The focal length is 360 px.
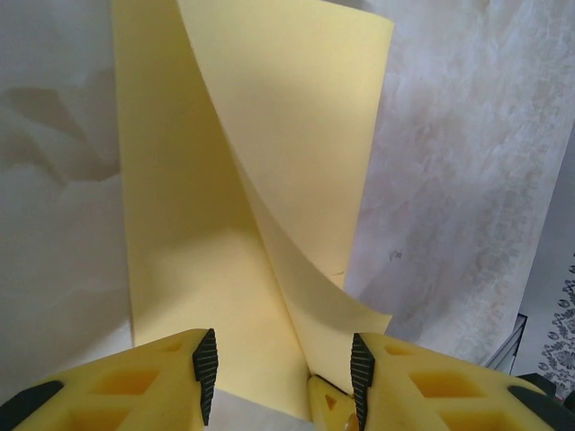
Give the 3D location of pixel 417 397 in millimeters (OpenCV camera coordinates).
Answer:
(22, 31, 60)

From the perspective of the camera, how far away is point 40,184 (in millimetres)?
76

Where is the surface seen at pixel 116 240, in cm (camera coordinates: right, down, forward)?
(-4.4, 0.7, 9.1)

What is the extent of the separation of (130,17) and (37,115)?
0.100 ft

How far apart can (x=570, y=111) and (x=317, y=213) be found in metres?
0.469

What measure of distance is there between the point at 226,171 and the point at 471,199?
227 mm

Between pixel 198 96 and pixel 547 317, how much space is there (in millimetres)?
698

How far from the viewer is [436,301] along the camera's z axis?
0.272 meters

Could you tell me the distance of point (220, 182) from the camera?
10.9cm

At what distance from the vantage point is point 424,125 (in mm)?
190

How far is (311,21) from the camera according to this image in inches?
4.66

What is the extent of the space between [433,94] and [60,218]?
181 mm

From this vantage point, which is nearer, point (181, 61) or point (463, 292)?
point (181, 61)

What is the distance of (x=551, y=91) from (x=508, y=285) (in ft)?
0.761

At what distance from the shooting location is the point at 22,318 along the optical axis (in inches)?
3.12

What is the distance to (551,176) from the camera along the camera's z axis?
461 millimetres

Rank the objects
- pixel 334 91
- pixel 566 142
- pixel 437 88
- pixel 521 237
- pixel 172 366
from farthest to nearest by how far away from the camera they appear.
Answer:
pixel 566 142
pixel 521 237
pixel 437 88
pixel 334 91
pixel 172 366

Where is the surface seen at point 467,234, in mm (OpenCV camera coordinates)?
(144, 15, 284)

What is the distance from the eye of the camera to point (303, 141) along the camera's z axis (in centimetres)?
12.9

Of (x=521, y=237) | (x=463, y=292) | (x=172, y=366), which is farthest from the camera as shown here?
(x=521, y=237)

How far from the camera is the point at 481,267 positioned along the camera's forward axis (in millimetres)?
336

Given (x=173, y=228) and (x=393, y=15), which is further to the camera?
(x=393, y=15)

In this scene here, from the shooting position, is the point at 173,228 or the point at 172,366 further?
the point at 173,228
